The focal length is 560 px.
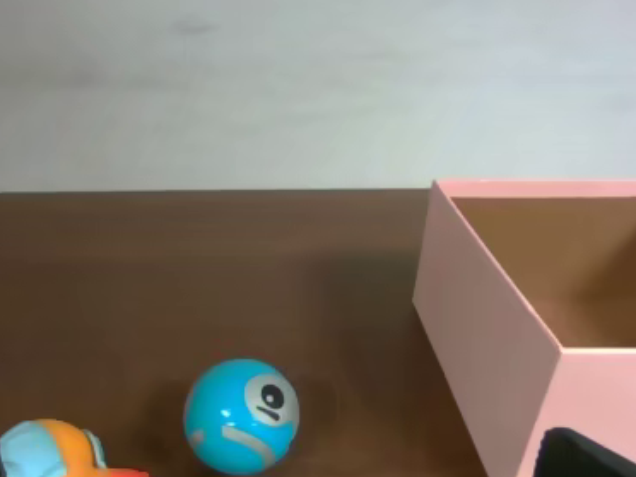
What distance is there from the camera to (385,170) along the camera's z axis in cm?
63.1

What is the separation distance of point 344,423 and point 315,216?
281mm

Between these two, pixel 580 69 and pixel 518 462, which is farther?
pixel 580 69

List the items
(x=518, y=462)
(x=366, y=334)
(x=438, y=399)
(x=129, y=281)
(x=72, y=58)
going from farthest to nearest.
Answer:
(x=72, y=58), (x=129, y=281), (x=366, y=334), (x=438, y=399), (x=518, y=462)

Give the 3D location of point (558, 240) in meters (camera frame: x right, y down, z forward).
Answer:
(0.177, 0.002, 0.425)

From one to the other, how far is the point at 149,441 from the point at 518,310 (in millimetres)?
207

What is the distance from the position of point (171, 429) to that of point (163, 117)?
361 mm

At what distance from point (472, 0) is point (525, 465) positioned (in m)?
0.45

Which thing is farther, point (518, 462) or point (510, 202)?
point (510, 202)

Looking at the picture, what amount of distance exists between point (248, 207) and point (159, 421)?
30.1 centimetres

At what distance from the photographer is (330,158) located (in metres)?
0.62

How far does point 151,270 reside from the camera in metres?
0.46

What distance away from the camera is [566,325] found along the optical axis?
0.42 metres

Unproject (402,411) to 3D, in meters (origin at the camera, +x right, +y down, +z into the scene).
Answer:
(0.050, 0.104, 0.333)

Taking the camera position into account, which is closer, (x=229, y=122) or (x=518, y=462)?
(x=518, y=462)

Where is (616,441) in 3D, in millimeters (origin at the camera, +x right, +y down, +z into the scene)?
(136, 94, 259)

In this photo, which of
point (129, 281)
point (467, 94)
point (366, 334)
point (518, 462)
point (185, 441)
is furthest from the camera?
point (467, 94)

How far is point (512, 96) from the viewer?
0.61 meters

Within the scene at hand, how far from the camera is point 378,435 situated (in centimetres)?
31.5

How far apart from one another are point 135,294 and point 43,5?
11.68 inches

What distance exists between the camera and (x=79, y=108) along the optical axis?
556 mm

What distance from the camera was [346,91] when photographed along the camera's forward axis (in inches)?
22.98

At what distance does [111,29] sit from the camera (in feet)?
1.73
